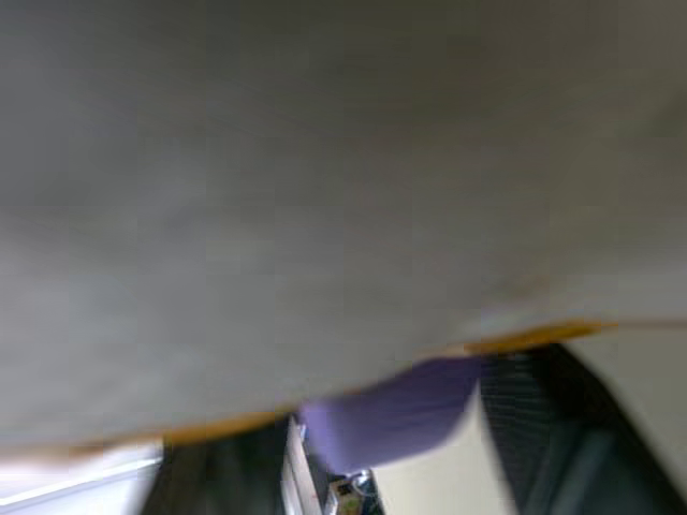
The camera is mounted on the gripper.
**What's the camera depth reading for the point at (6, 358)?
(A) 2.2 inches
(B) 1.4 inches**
A

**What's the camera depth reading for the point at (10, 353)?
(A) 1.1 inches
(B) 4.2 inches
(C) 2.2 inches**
C

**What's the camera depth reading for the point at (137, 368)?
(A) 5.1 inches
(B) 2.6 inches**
B

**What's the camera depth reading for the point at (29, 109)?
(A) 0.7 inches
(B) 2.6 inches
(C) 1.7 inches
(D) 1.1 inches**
C

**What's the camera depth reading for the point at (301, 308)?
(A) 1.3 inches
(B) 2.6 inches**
B

